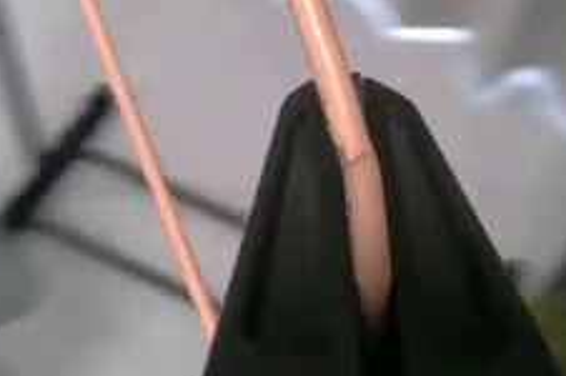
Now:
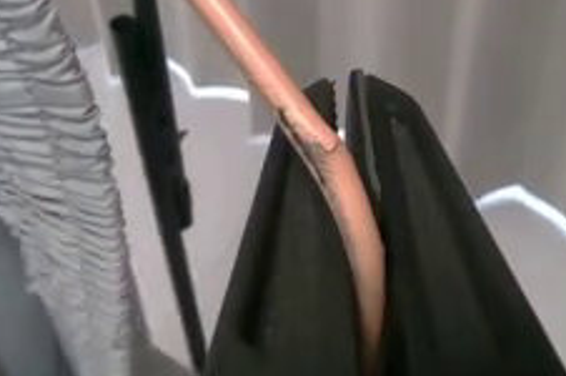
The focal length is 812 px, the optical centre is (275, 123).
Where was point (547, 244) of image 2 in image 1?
[367, 35]
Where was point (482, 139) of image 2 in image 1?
out of view
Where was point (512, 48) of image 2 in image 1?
out of view
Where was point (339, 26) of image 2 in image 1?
out of view
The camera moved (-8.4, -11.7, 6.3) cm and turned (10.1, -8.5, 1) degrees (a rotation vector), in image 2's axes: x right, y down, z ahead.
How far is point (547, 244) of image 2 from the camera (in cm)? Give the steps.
Same point in image 1: (367, 35)
Lens distortion: small
Without the rotation = (367, 35) rotated by (-10.1, 8.5, -1) degrees = (491, 176)
Shift in y = 176 - 244 = -68 px
Pixels from centre = 176 - 123 = 53 px
Depth = (focal length * move down - pixels from centre * move ahead) / shift = (812 * (-11.7) - 53 * 6.3) / (-68) = (-9500.4 - 333.9) / (-68) = -9834.3 / (-68) = 144.6 cm
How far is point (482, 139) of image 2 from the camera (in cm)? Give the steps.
Same point in image 1: out of view, so can't triangulate
Depth ≈ 141.1 cm
